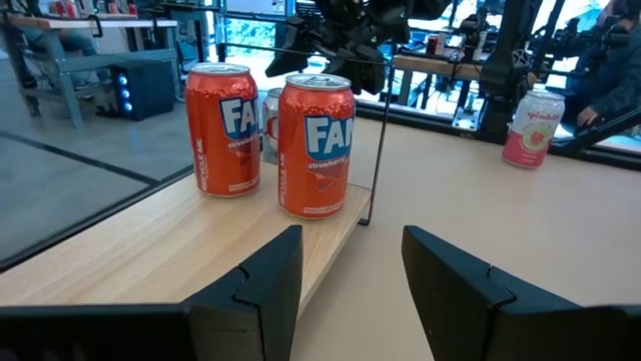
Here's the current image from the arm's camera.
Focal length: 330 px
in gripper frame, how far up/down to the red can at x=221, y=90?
up: 1.4 in

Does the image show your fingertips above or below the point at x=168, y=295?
above

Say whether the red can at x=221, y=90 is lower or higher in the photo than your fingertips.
higher

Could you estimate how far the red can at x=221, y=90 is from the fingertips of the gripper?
8.7 in

